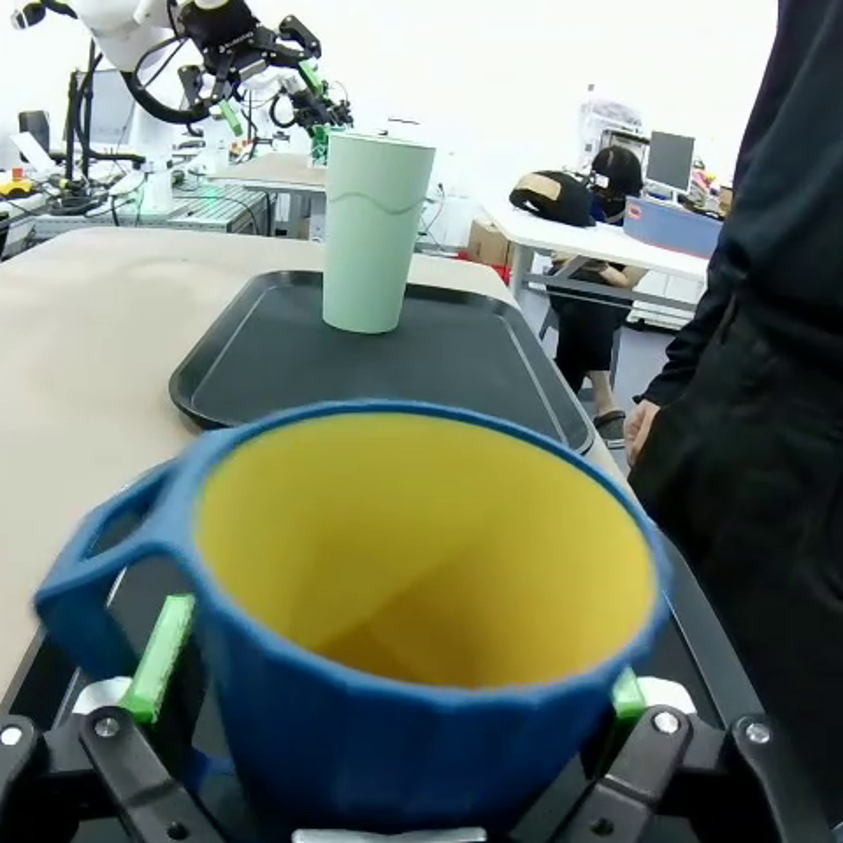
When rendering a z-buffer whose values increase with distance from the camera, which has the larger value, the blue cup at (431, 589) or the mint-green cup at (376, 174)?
The mint-green cup.
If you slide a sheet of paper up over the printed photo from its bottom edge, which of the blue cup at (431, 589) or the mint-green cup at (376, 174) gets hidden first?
The blue cup.
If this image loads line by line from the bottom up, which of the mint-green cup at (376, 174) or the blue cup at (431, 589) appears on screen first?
The blue cup.
